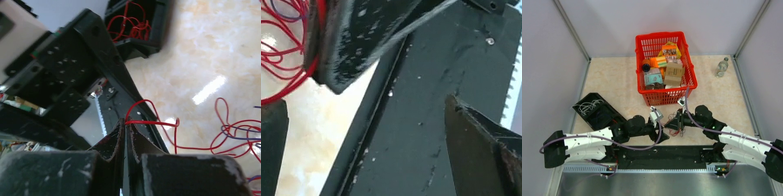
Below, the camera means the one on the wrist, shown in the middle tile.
Q: closest to cam between point [464, 137] and point [383, 96]? Tell me briefly.
A: Between point [383, 96] and point [464, 137], the nearer to the camera turns out to be point [464, 137].
Q: Which is nearer to us in this shot, point [296, 53] or point [505, 157]? Tell me briefly.
A: Comparing point [296, 53] and point [505, 157], the smaller distance from the camera belongs to point [505, 157].
Q: Can you tell how much farther the camera is from point [350, 109] than from point [342, 84] in centimeters? A rough figure will do. Tell me briefly.
A: The additional distance from the camera to point [350, 109], beyond point [342, 84], is 17 cm.
